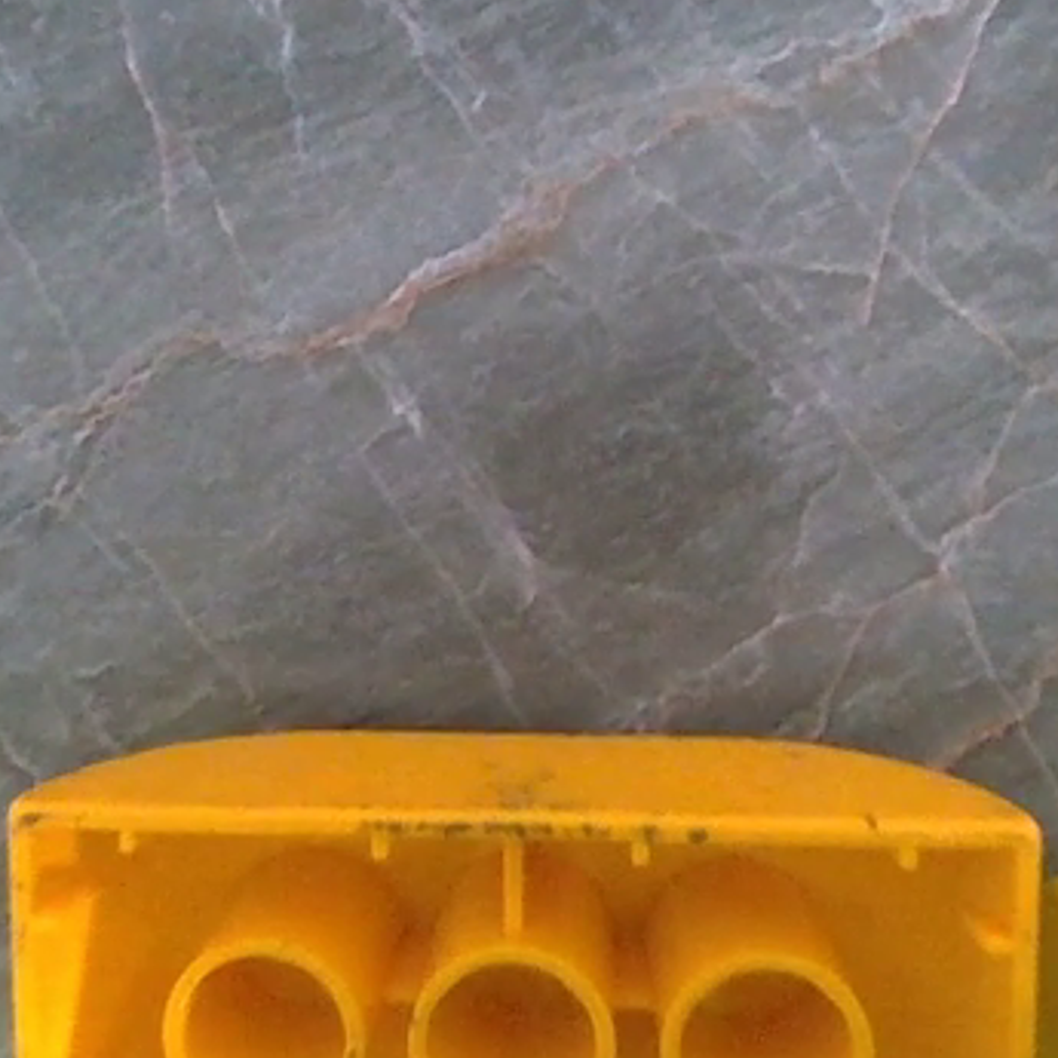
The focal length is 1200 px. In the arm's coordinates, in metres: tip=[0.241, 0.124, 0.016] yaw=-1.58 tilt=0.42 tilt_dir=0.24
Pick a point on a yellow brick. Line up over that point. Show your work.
Yellow brick: at (516, 973)
Going straight down, the gripper lands at: (501, 937)
Error right in the image ~ 0.002 m
Error up in the image ~ 0.002 m
Image right, in the arm's axes = (cos(yaw), sin(yaw)) = (cos(-1.58), sin(-1.58)) = (-0.009, -1.000)
Image up, in the arm's axes = (-sin(yaw), cos(yaw)) = (1.000, -0.009)
Move = error right * image right + error up * image up = 0.002 * (-0.009, -1.000) + 0.002 * (1.000, -0.009) = (0.002, -0.002) m
Goal = tip + move = (0.241, 0.124) + (0.002, -0.002) = (0.243, 0.122) m
Length of the move = sqrt(0.002**2 + (-0.002)**2) = 0.003 m
Already lined up (within 0.02 m)? 0.003 < 0.02, so yes
